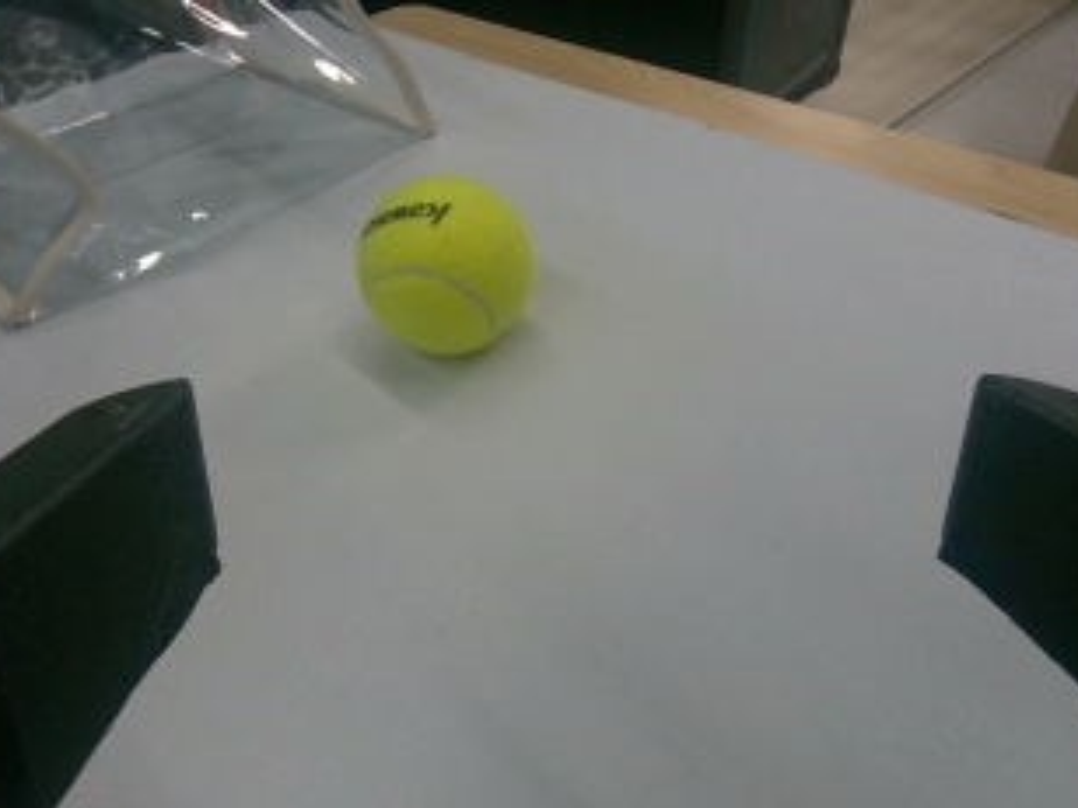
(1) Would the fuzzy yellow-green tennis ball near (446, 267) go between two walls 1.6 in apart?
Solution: No.
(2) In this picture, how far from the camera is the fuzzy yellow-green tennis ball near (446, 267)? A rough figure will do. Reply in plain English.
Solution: The depth of the fuzzy yellow-green tennis ball near (446, 267) is 26 cm.
